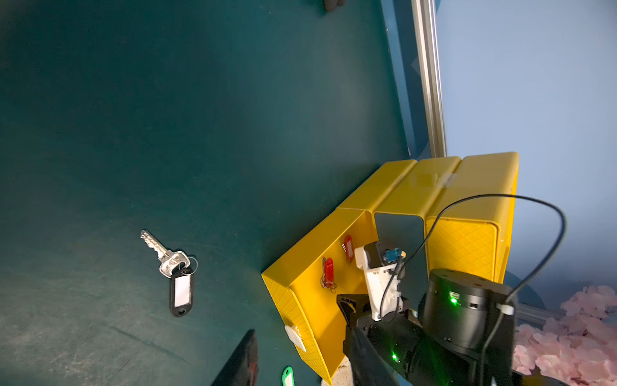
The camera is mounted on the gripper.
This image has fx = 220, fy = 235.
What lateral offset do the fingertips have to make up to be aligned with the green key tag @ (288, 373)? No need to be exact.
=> Around 1 in left.
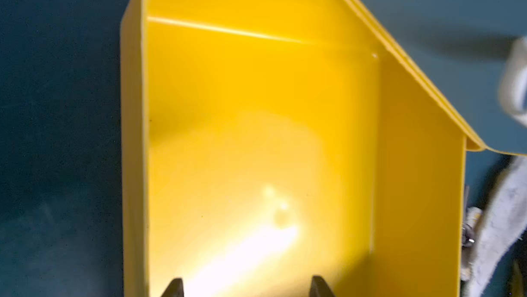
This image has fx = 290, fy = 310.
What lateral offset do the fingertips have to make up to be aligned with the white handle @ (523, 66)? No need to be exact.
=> Around 3 in right.
